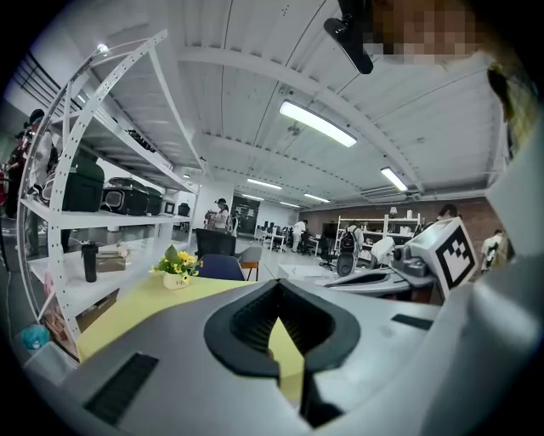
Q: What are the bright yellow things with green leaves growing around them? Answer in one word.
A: Flowers
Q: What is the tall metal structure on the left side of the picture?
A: A white shelving unit
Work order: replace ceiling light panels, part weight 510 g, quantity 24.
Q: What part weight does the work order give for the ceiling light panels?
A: The work order gives a part weight of 510 g.
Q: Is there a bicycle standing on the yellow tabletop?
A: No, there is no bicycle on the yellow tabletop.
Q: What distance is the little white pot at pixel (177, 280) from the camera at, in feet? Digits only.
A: 1.6
